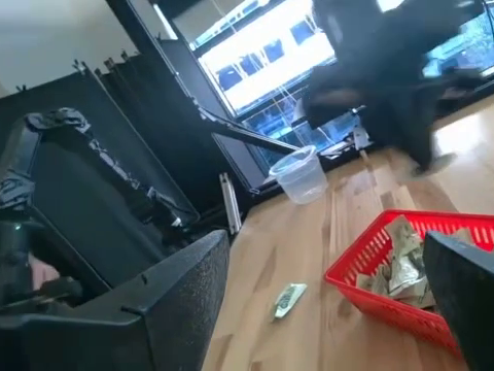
Q1. how to center the jaws on the red basket at (365, 254)? left or right, up or down, how much
[A] 6.1 centimetres right and 13.9 centimetres up
[B] 6.1 centimetres right and 13.9 centimetres down
[C] 6.1 centimetres left and 13.9 centimetres up
[D] 6.1 centimetres left and 13.9 centimetres down
A1. B

Q2. Along the approach direction, how far must the gripper still advance to reach the red basket at (365, 254)?
[A] 10.9 centimetres
[B] 21.7 centimetres
A2. B

